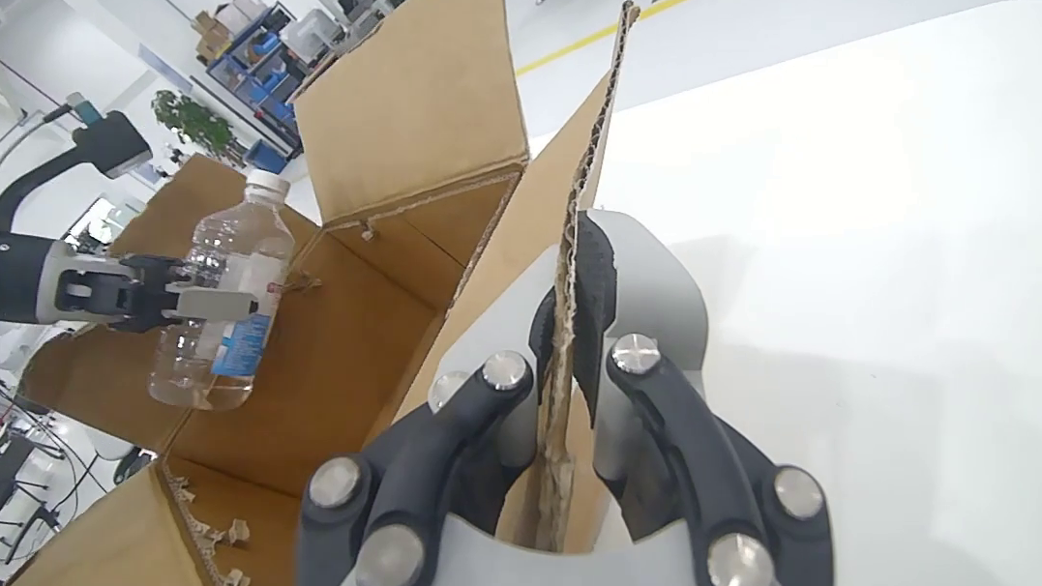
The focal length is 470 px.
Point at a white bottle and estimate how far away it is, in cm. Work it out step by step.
Position in the image: (243, 246)
Opposite edges: (193, 407), (263, 171)
Span in pixels = √((263 − 193)² + (407 − 171)²) = 246 px
Actual span ≈ 18.4 cm
Distance from the camera = focal length × actual span / span in pixels = 470 × 18.4 / 246 = 35.2 cm
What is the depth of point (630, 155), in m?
0.490
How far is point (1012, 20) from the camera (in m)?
0.296
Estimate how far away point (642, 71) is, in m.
1.933
